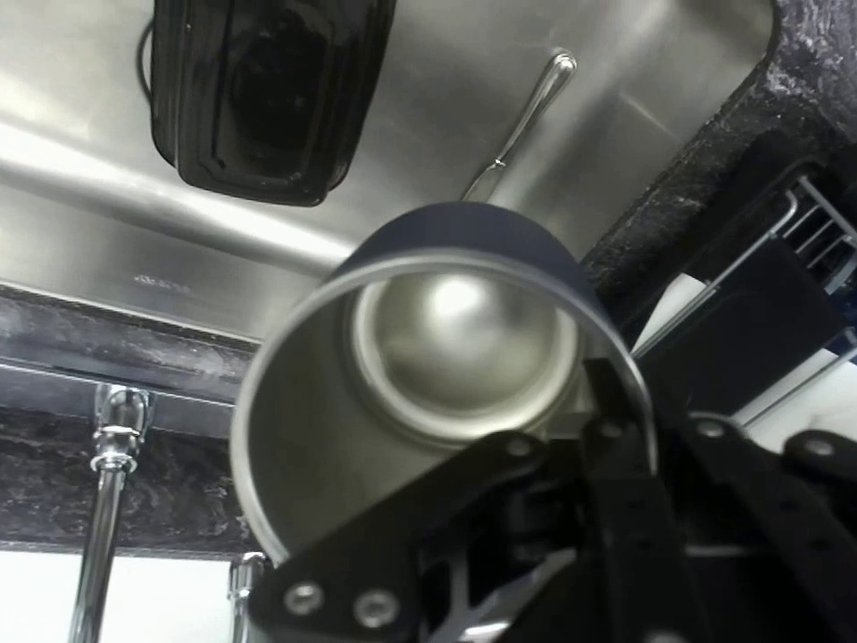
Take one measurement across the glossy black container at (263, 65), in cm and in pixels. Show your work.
Real size ≈ 15.7 cm
Opposite edges: (152, 102), (370, 102)
Size in the image = 370 - 152 = 218 px
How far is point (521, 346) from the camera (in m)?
0.231
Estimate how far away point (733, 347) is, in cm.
44.4
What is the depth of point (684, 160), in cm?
47.0
